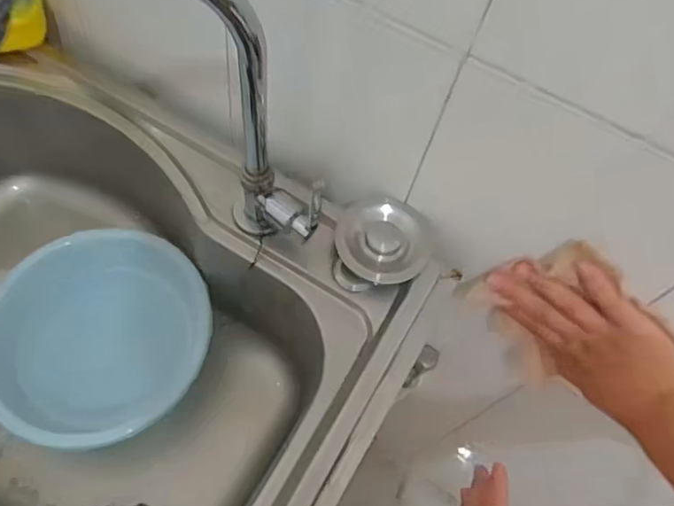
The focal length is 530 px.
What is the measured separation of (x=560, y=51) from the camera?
501mm

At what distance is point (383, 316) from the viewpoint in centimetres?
46.3

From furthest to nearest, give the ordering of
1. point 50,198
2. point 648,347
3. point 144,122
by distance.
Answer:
1. point 50,198
2. point 144,122
3. point 648,347

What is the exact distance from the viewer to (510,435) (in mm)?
1012

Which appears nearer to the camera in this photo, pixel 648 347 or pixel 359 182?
pixel 648 347

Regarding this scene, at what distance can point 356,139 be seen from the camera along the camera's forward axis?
481 millimetres

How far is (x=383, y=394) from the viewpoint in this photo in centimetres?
43.3

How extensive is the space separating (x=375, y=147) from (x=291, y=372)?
25.2cm

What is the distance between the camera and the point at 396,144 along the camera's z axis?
0.469 metres

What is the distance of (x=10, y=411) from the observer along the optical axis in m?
0.482

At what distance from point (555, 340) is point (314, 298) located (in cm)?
20.9

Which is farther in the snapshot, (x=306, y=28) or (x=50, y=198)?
(x=50, y=198)

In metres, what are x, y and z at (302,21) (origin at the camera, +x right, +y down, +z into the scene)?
(-0.028, -0.189, 0.427)

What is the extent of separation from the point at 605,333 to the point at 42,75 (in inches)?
23.75

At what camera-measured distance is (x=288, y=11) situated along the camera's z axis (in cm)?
42.3

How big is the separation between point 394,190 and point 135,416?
323 millimetres

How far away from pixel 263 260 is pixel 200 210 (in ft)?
0.251

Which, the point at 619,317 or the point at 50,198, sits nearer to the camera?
the point at 619,317

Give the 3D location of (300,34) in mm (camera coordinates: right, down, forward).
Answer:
(-30, -182, 435)

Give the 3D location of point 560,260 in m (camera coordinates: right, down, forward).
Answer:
(0.171, 0.005, 0.424)

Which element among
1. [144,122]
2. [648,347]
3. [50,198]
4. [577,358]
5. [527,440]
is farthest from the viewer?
[527,440]

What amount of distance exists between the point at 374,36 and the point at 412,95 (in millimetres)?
57

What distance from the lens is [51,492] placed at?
525 millimetres
